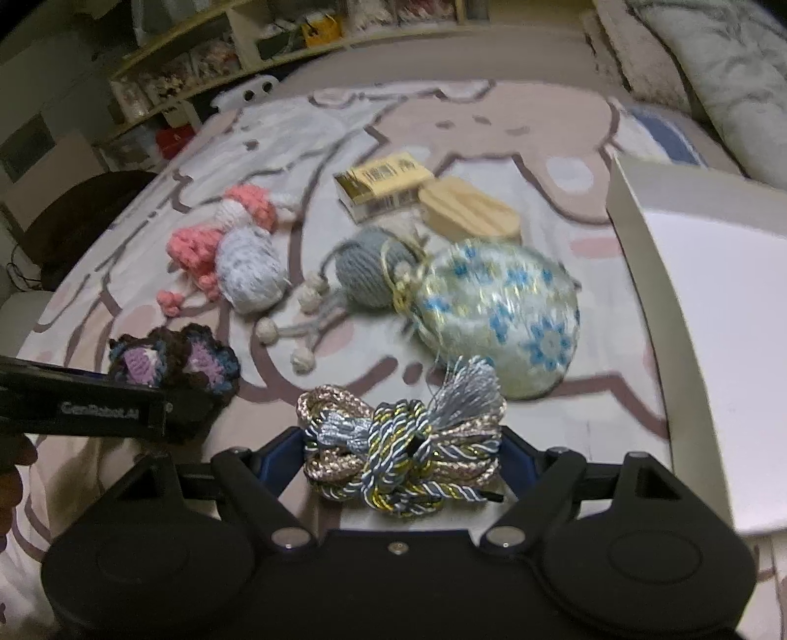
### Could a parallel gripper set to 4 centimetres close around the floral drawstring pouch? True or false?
false

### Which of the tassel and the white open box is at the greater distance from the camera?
the white open box

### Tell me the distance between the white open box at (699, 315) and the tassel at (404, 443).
approximately 21.6 centimetres

